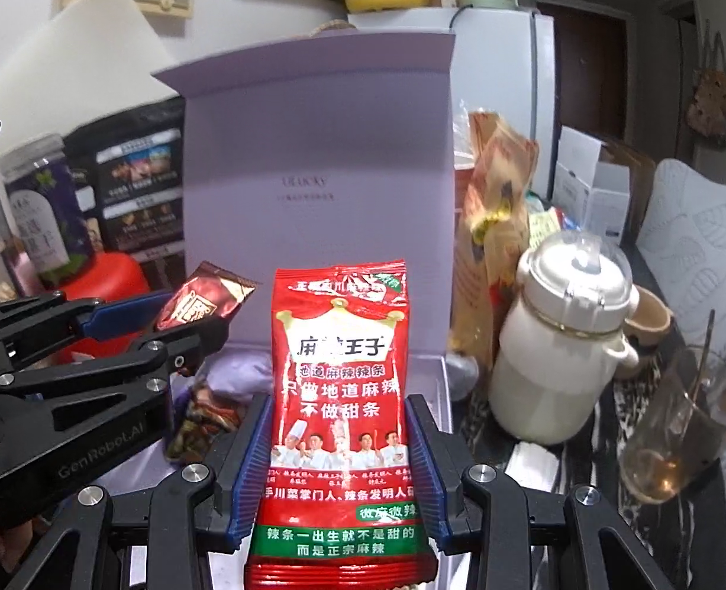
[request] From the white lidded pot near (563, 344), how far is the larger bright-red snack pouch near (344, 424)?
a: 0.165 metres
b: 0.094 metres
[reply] a
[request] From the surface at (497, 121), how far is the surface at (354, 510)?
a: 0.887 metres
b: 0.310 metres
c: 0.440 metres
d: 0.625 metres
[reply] b
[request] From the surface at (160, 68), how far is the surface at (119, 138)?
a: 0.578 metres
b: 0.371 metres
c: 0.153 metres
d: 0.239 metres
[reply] d
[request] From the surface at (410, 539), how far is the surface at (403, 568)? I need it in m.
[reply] 0.009 metres
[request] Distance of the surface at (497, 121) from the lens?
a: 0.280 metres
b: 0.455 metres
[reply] a
